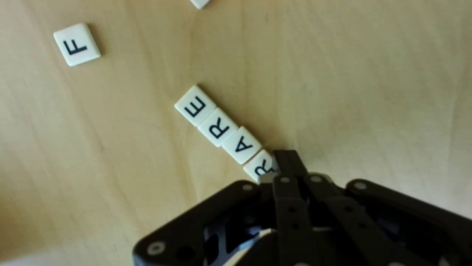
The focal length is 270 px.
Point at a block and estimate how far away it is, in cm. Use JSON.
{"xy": [74, 39], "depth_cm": 14.7}
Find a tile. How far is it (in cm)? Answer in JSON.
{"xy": [195, 105], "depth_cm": 15.8}
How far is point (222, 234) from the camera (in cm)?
10.5
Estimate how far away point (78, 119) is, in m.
0.166
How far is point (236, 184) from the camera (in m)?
0.121
